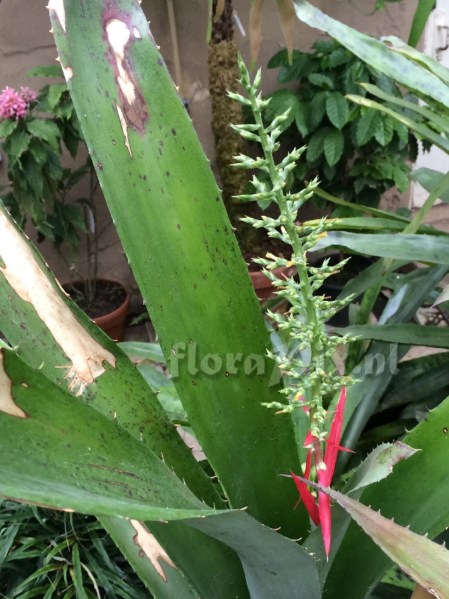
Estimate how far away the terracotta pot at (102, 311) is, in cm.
198.7
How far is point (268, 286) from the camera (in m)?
1.96
